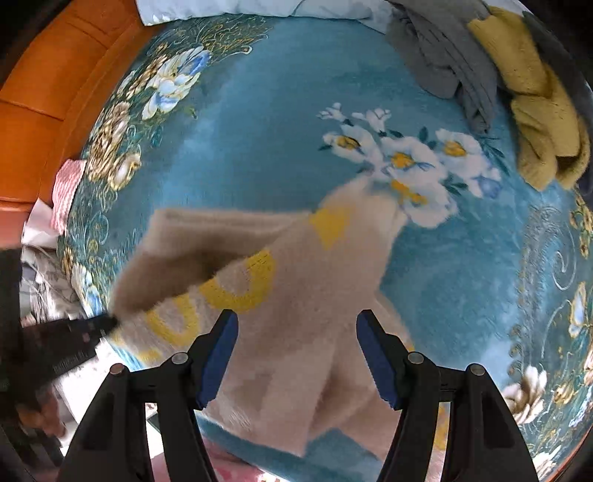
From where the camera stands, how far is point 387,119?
205 mm

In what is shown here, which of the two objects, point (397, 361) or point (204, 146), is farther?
point (204, 146)

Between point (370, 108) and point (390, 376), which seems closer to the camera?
point (390, 376)

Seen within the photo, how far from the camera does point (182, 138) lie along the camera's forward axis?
0.27 metres

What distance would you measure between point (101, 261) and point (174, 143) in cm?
26.9

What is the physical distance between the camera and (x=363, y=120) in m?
0.21

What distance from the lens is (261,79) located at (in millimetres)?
243

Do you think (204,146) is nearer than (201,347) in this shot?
No

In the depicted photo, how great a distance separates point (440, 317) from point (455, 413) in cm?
16.6

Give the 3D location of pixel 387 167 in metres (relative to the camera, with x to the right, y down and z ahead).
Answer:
(0.091, -0.083, 0.206)

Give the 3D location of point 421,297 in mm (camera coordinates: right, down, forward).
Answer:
(121, 46, 195)

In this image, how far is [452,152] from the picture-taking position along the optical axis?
18.8 cm

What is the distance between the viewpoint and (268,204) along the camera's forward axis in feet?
0.77

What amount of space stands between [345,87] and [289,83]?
72 millimetres

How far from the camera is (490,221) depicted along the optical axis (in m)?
0.18

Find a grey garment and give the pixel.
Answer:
[445, 63]

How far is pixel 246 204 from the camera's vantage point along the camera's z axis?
0.24 m

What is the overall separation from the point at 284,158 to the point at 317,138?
0.04m
